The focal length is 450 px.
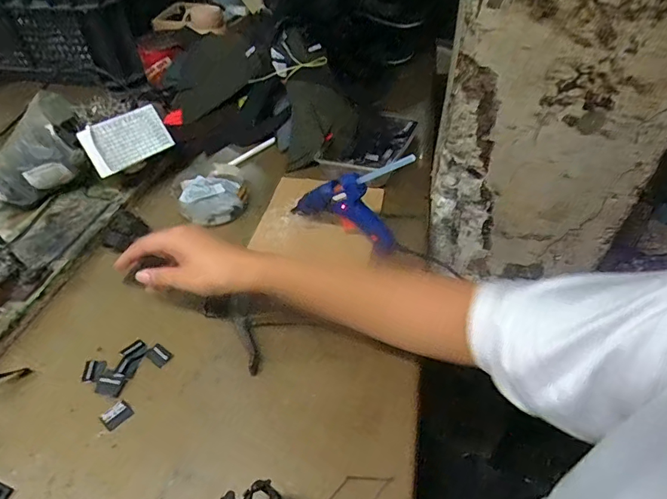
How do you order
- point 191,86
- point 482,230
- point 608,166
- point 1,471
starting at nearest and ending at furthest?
point 1,471 < point 608,166 < point 482,230 < point 191,86

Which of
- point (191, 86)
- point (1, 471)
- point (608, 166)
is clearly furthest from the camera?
point (191, 86)

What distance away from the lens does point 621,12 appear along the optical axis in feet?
1.209

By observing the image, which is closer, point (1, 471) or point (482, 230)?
point (1, 471)

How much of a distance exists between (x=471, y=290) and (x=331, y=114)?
0.402 m

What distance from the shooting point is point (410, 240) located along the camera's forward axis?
64.7 cm

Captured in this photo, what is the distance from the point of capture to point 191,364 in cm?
45.8

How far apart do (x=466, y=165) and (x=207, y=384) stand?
0.360 m

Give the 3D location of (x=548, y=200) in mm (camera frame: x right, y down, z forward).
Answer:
(239, -54, 501)

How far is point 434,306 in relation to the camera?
1.301ft

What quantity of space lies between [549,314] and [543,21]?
0.248m

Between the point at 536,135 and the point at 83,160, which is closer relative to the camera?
the point at 536,135

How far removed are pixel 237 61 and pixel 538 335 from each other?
0.682 m

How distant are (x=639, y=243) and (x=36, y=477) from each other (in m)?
0.871

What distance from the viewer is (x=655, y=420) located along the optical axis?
0.772ft

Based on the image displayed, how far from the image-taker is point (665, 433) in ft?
0.744

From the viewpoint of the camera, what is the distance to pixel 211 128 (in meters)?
0.857

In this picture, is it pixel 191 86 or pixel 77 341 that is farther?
pixel 191 86

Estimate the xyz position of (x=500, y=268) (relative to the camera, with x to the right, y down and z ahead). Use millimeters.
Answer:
(215, 25, 581)

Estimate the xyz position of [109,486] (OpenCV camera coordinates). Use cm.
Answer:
(-18.7, 19.7, 37.6)

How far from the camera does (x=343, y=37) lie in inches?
39.68

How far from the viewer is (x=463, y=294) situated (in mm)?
391

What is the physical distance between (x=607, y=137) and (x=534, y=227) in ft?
0.416
